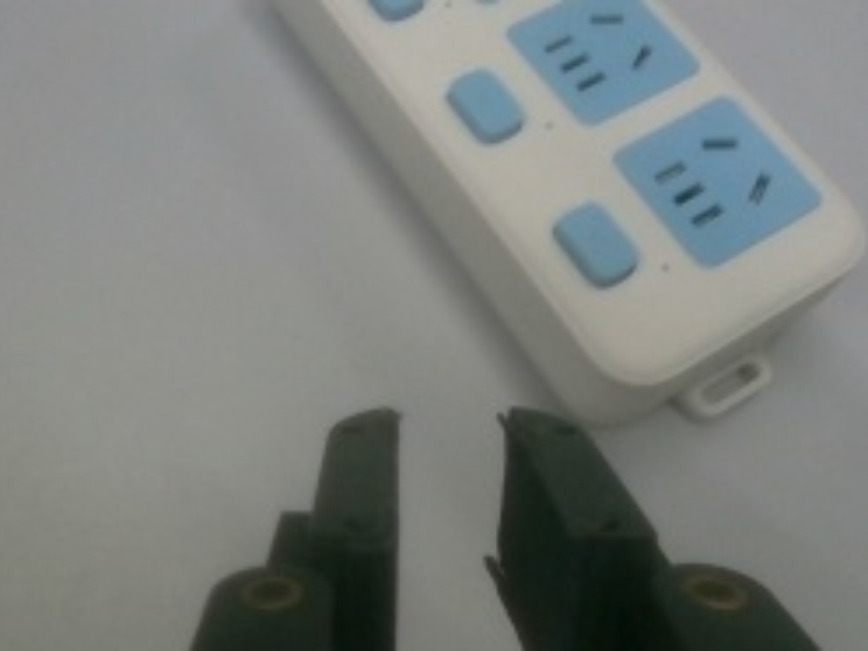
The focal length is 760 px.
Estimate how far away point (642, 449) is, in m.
0.18
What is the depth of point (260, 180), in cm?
20.1
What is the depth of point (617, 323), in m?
0.16
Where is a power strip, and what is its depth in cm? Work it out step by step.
Location: (649, 229)
Edges: (452, 243), (710, 56)
Apparent size = sqrt((710 - 452)**2 + (243 - 56)**2) = 319 px
Real size ~ 7.4 cm
Depth = focal length * real size / apparent size = 760 * 7.4 / 319 = 17.6 cm
